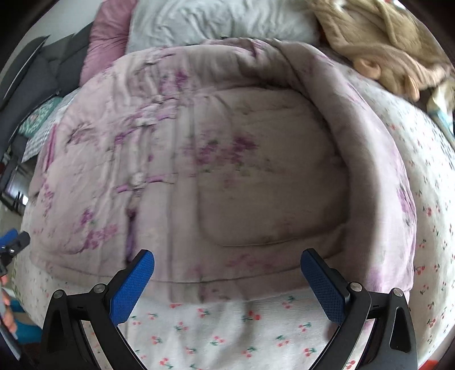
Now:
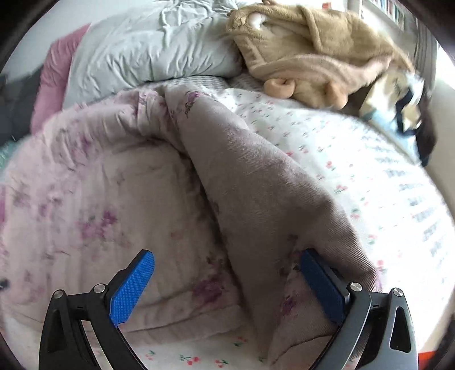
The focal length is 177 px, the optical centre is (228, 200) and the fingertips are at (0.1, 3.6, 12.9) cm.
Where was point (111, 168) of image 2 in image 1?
[229, 100]
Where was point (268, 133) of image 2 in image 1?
[372, 105]
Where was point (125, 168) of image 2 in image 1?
[250, 101]
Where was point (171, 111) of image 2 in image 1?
[293, 62]
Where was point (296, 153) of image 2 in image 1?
[398, 127]
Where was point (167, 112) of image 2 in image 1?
[288, 62]
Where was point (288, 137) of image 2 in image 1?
[388, 112]
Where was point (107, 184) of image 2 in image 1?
[229, 112]
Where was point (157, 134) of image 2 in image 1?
[281, 78]
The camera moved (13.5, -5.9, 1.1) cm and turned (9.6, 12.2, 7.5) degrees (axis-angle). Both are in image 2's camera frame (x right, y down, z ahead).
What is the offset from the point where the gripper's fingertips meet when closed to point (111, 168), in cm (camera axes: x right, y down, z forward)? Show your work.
Same point in image 1: (229, 100)
Lens distortion: too large to triangulate
Depth by eye ≈ 26.0 cm
Right of the camera ≈ -20.7 cm
Down from the camera ≈ -5.6 cm
From the fingertips = (right, down, depth) - fingertips = (-20.7, -5.6, 26.0) - (0.1, 3.6, 12.9) = (-20.8, -9.2, 13.1) cm
Would the fingertips close on that exact spot? no
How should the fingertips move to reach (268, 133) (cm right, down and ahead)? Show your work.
Same point in image 1: (372, 105)
Lens distortion: too large to triangulate
Depth by eye ≈ 27.9 cm
Right of the camera ≈ 6.8 cm
Down from the camera ≈ -11.4 cm
From the fingertips = (right, down, depth) - fingertips = (6.8, -11.4, 27.9) - (0.1, 3.6, 12.9) = (6.7, -15.0, 15.0) cm
Would the fingertips close on that exact spot? no
